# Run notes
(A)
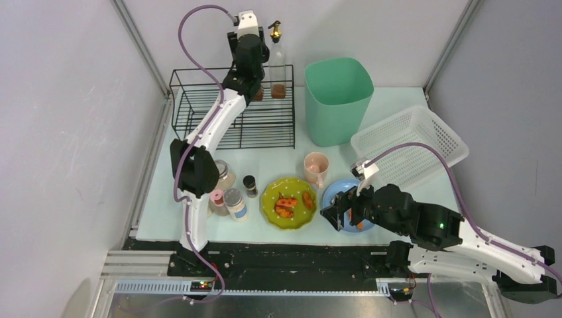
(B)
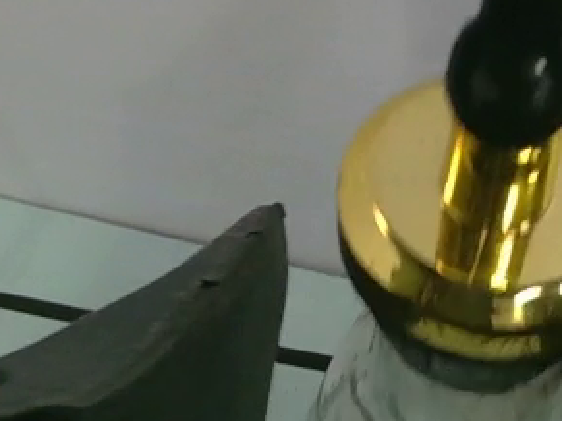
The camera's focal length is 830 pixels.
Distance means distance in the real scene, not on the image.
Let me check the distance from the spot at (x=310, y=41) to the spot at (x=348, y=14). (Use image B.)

Roughly 2.8 centimeters.

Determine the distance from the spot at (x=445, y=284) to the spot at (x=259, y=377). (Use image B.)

Roughly 5.2 centimeters.

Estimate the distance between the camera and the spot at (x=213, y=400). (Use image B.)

Roughly 11.0 centimeters.

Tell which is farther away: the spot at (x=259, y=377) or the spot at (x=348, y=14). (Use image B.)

The spot at (x=348, y=14).

